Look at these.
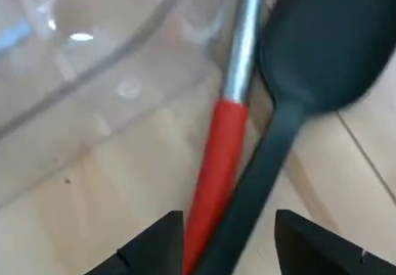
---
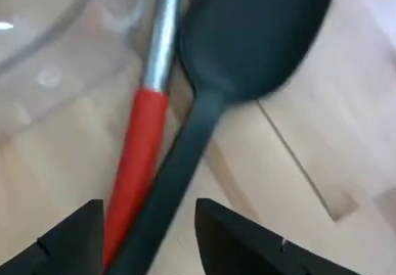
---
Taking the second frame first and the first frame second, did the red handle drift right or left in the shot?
Right

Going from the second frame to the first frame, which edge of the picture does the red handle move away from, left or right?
Left

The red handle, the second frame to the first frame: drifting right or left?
Right

